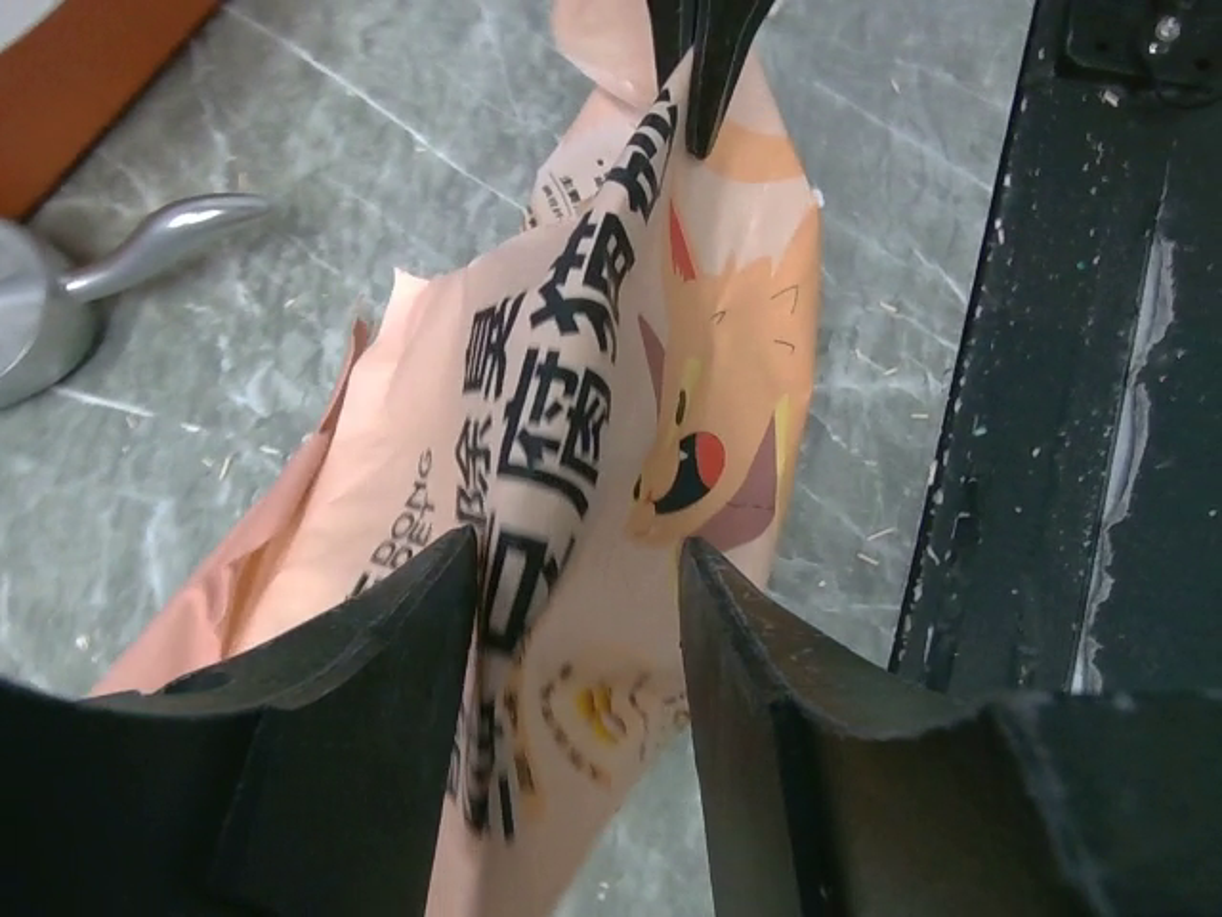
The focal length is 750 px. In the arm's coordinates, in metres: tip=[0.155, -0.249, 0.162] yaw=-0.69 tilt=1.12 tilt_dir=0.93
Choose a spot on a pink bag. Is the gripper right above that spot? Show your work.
Pink bag: pixel (587, 396)
Spot straight below the gripper: (578, 552)
Offset right in the image ≈ 0.003 m
Offset up in the image ≈ 0.028 m
Image right, in the arm's axes = (cos(yaw), sin(yaw)) = (cos(-0.69), sin(-0.69)) = (0.771, -0.637)
Image up, in the arm's axes = (-sin(yaw), cos(yaw)) = (0.637, 0.771)
Move = offset right * image right + offset up * image up = 0.003 * (0.771, -0.637) + 0.028 * (0.637, 0.771) = (0.020, 0.020) m
Goal = tip + move = (0.155, -0.249) + (0.020, 0.020) = (0.175, -0.229) m
Length of the move = sqrt(0.020^2 + 0.020^2) = 0.028 m
Lined up (within 0.02 m)? 0.028 >= 0.02, so no
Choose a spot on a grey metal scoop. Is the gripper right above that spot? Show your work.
Grey metal scoop: pixel (48, 323)
Spot straight below the gripper: (578, 552)
Offset right in the image ≈ -0.243 m
Offset up in the image ≈ 0.108 m
Image right, in the arm's axes = (cos(yaw), sin(yaw)) = (cos(-0.69), sin(-0.69)) = (0.771, -0.637)
Image up, in the arm's axes = (-sin(yaw), cos(yaw)) = (0.637, 0.771)
Move = offset right * image right + offset up * image up = -0.243 * (0.771, -0.637) + 0.108 * (0.637, 0.771) = (-0.119, 0.238) m
Goal = tip + move = (0.155, -0.249) + (-0.119, 0.238) = (0.036, -0.011) m
Length of the move = sqrt((-0.119)^2 + 0.238^2) = 0.266 m
Lined up (within 0.02 m)? 0.266 >= 0.02, so no
